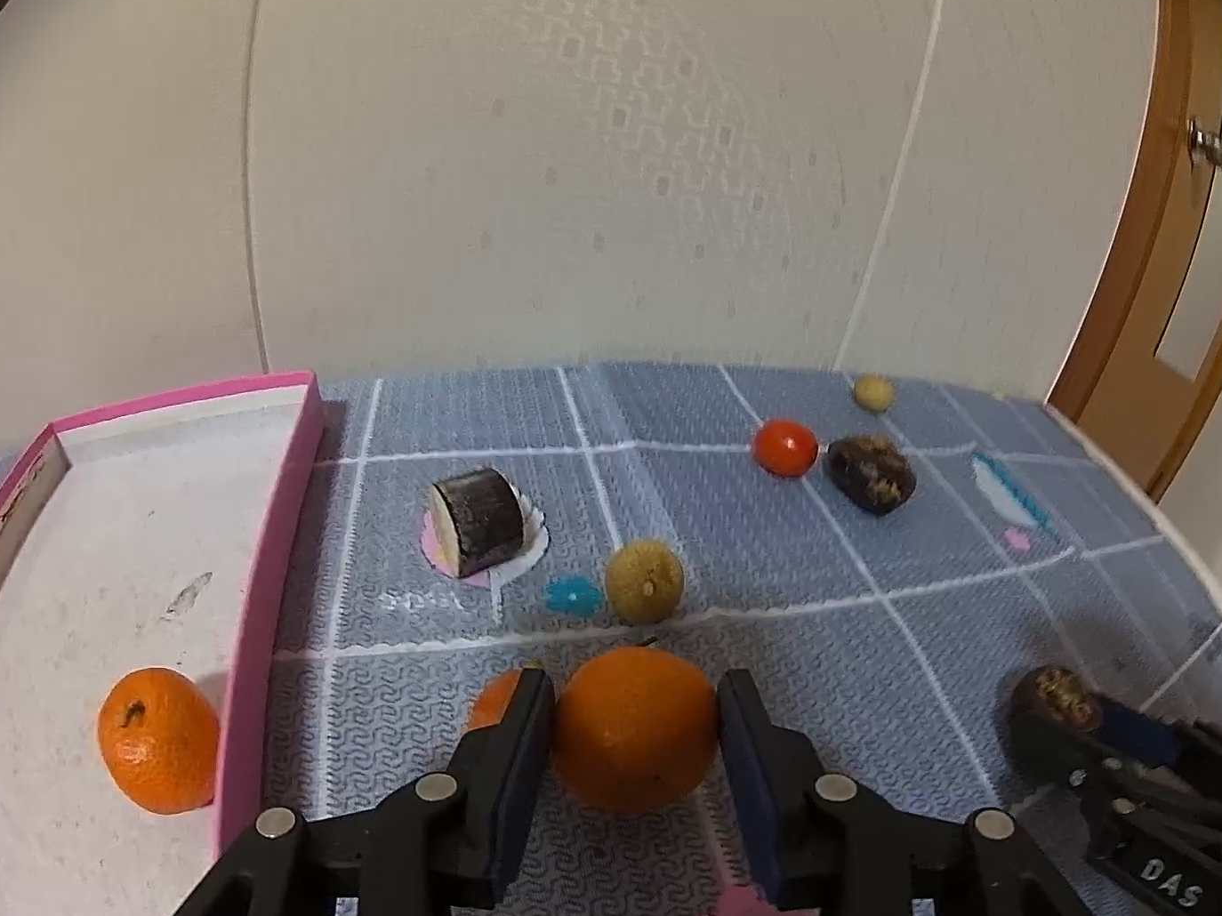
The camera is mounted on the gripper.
For the tan round fruit, is its width over 1 centimetre?
yes
For the red tomato, is its width over 1.7 centimetres?
yes
dist the small beige ball at (873, 393) to the red tomato at (786, 448)? A rough figure will do.
13 centimetres
Let me check the distance from the pink-rimmed box at (277, 531) to the tan round fruit at (644, 580). A rough figure will do.
13 centimetres
Report the depth value at the large orange. A rough figure will do.
10 centimetres
between the tan round fruit and the red tomato which is further from camera
the red tomato
